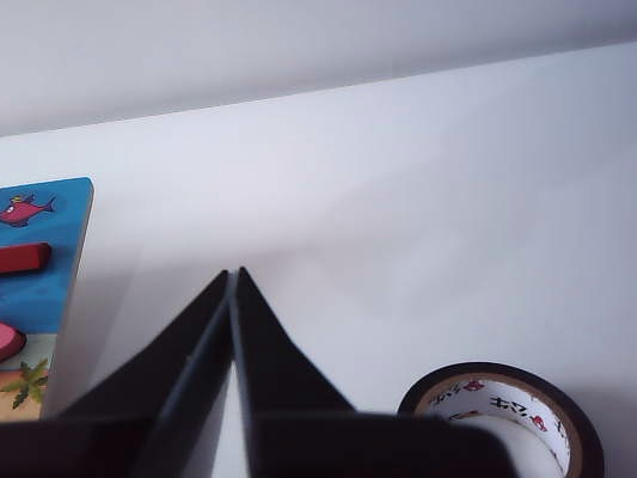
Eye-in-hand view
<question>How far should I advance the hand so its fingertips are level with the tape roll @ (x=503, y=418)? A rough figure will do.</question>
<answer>3 cm</answer>
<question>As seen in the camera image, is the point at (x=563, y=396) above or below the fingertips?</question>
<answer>below</answer>
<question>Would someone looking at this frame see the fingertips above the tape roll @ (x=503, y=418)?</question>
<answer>yes</answer>
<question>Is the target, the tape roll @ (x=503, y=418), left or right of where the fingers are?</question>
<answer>right</answer>
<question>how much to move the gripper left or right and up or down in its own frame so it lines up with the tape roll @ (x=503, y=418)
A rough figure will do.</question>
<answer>10 cm to the right, 8 cm down</answer>
